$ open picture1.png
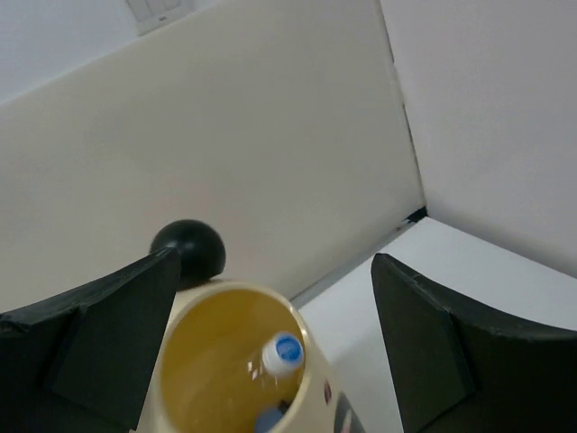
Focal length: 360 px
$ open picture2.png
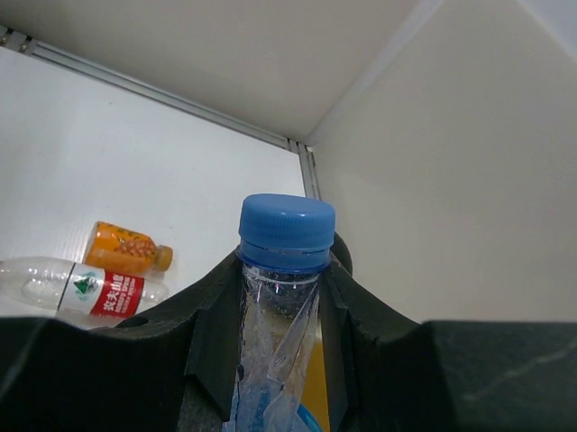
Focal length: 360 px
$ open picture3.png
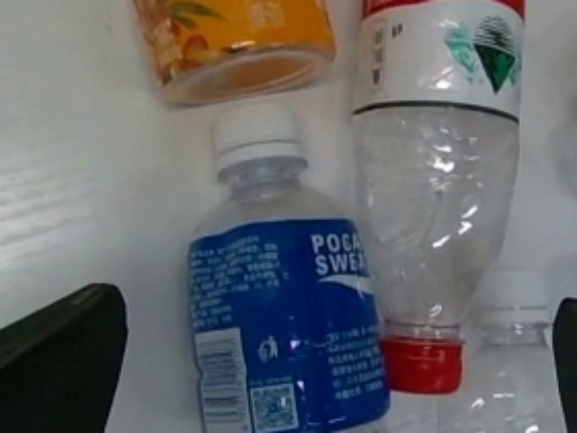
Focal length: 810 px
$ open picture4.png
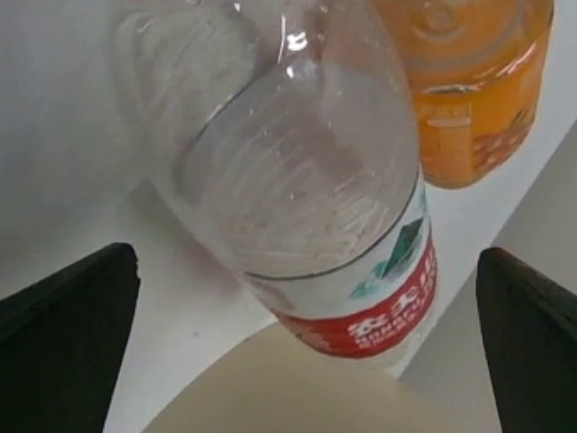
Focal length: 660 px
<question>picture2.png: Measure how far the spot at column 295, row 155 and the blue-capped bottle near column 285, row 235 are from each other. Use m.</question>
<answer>About 0.855 m.</answer>
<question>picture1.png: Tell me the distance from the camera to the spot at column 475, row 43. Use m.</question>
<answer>About 0.509 m.</answer>
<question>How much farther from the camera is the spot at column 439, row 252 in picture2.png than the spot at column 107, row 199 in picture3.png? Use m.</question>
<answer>0.283 m.</answer>
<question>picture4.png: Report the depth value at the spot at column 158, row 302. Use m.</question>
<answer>About 0.221 m.</answer>
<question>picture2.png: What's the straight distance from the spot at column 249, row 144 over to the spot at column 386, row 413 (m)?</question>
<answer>About 0.862 m.</answer>
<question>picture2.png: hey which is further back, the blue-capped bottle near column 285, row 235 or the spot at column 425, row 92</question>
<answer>The spot at column 425, row 92.</answer>
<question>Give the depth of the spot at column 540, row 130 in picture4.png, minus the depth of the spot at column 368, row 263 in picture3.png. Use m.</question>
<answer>0.205 m.</answer>
